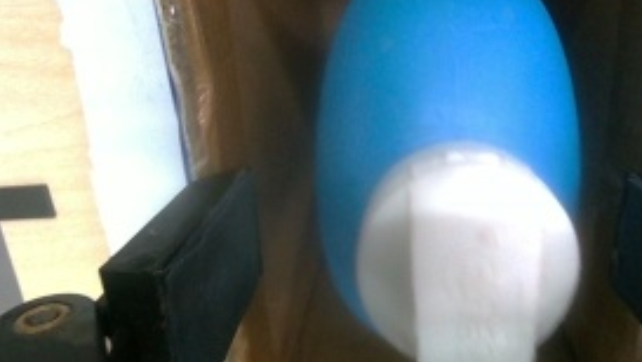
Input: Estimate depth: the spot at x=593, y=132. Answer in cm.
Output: Somewhere near 12.0 cm.
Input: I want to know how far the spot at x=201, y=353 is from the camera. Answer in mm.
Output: Approximately 77 mm.
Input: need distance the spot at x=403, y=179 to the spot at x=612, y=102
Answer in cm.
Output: 7.1 cm
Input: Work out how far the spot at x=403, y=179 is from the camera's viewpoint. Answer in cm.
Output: It's about 7.1 cm away.
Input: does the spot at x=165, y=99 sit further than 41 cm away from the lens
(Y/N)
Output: N
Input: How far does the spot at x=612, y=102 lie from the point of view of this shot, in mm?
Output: Close to 111 mm.
